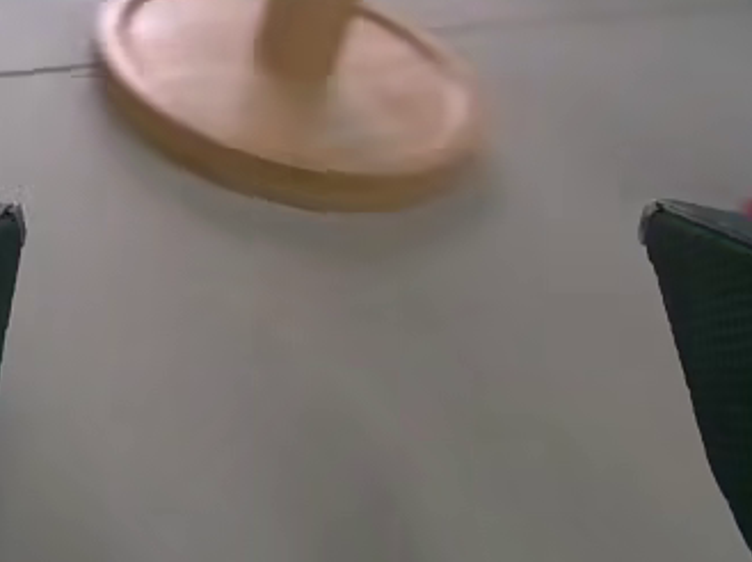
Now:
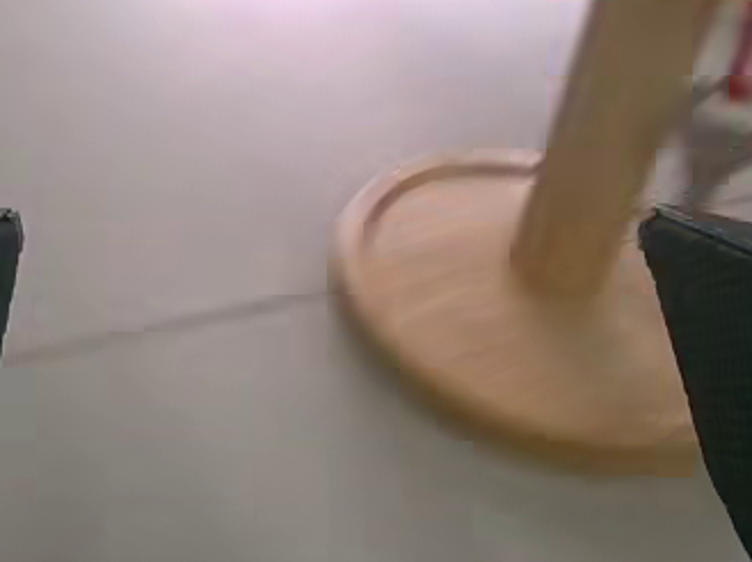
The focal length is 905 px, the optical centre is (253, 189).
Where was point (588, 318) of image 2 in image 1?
[323, 91]
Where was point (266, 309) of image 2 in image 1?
[24, 81]
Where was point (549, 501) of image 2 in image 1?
[277, 225]
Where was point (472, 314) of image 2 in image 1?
[217, 81]
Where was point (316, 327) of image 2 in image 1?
[72, 96]
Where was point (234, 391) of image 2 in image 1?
out of view
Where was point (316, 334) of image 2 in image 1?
[72, 101]
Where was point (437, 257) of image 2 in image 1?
[190, 41]
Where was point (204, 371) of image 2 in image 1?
out of view
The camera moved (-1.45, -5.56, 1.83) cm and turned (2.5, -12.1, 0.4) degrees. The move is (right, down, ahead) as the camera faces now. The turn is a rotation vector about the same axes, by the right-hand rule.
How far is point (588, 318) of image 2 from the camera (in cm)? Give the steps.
In image 1: (323, 91)
Lens distortion: small
Corrected for the turn = (323, 91) rotated by (-2.5, 12.1, -0.4) degrees = (520, 127)
Shift in y = 127 - 318 = -191 px
Pixels from centre = 127 - 189 = -62 px
Depth = (focal length * move down - pixels from centre * move ahead) / shift = (905 * (-5.56) - (-62) * 1.83) / (-191) = (-5031.8 - (-113.46)) / (-191) = -4918.34 / (-191) = 25.8 cm
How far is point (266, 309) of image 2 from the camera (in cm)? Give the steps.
In image 1: (24, 81)
Lens distortion: small
Corrected for the turn = (24, 81) rotated by (-2.5, 12.1, -0.4) degrees = (220, 125)
Shift in y = 125 - 309 = -184 px
Pixels from centre = 125 - 189 = -64 px
Depth = (focal length * move down - pixels from centre * move ahead) / shift = (905 * (-5.56) - (-64) * 1.83) / (-184) = (-5031.8 - (-117.12)) / (-184) = -4914.68 / (-184) = 26.7 cm
